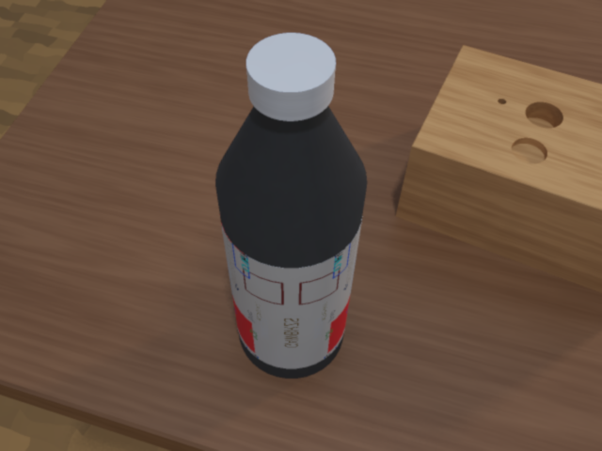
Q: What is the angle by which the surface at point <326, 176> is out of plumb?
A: roughly 25°
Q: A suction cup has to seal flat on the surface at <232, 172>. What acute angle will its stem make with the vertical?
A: roughly 65°
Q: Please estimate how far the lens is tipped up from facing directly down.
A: roughly 35°
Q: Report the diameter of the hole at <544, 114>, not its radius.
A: roughly 0.9 inches
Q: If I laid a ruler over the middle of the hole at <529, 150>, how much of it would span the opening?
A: roughly 0.8 inches
